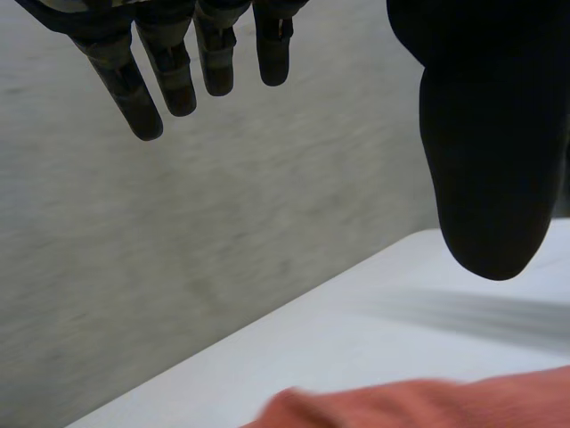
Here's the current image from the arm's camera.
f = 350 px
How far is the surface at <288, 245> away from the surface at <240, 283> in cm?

About 13.2 cm.

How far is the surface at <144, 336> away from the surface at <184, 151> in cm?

About 33.0 cm.

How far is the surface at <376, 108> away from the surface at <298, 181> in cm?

About 33.5 cm.

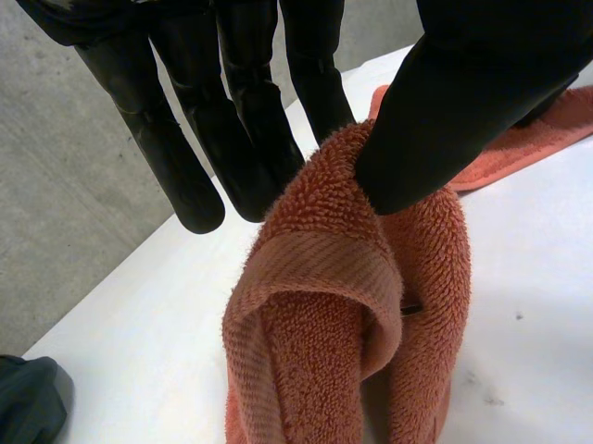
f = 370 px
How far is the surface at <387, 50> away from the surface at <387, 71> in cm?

About 59.8 cm.

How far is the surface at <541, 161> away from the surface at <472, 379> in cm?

About 20.9 cm.

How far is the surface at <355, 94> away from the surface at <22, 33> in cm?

About 58.3 cm.

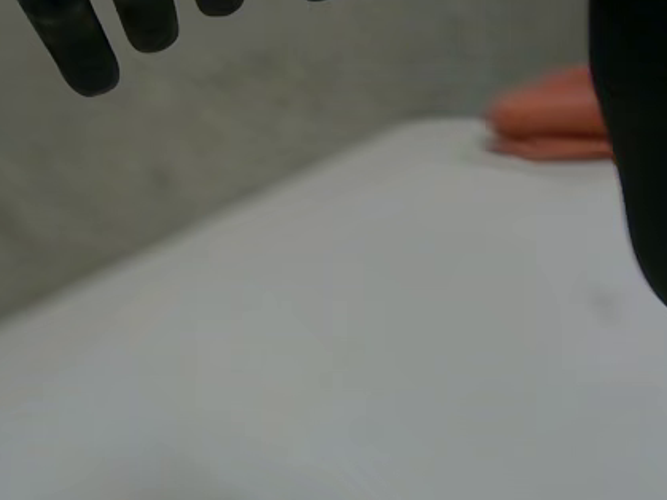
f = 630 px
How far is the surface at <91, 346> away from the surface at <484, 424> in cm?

About 35.3 cm.

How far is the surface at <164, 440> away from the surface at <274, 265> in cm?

About 24.0 cm.

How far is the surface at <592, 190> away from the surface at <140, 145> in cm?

About 47.9 cm.

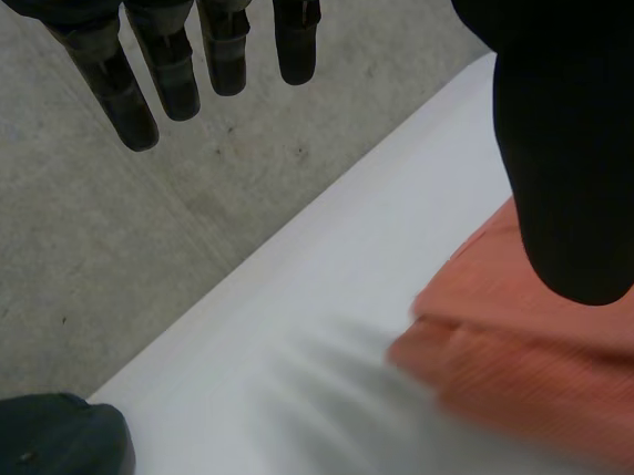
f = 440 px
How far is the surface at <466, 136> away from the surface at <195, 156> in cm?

About 37.2 cm.

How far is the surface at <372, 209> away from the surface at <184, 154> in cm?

About 30.1 cm.

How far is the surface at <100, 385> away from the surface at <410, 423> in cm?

About 51.3 cm.

